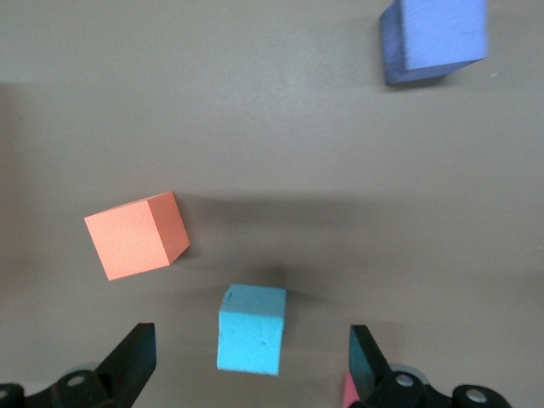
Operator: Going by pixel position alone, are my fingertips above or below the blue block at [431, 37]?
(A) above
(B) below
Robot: (B)
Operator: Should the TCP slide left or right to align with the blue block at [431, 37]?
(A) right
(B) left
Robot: (A)
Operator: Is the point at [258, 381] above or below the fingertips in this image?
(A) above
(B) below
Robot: (B)
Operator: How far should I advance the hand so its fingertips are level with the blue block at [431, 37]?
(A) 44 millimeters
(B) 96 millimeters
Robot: (B)
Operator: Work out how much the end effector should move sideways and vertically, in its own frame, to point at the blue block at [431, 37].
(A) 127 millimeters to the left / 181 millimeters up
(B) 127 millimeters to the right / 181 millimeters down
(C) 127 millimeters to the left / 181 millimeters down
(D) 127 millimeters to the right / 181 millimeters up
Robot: (D)
